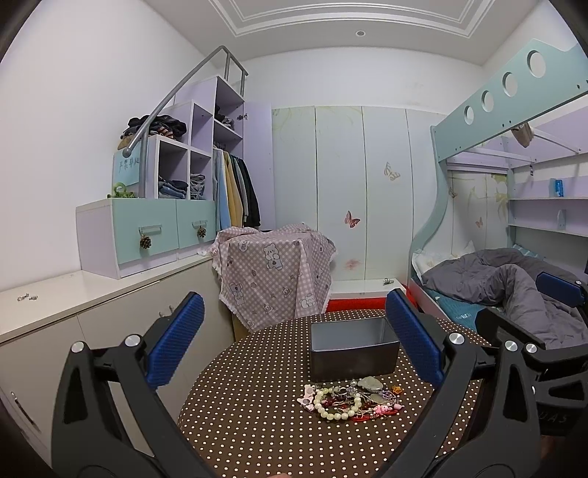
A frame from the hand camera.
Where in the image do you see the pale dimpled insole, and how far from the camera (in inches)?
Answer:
I can't tell, because I don't see any pale dimpled insole.
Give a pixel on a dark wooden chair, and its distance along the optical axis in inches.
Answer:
The camera can't see the dark wooden chair from here.
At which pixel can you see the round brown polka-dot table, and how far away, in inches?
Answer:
(x=250, y=411), 9.2 inches
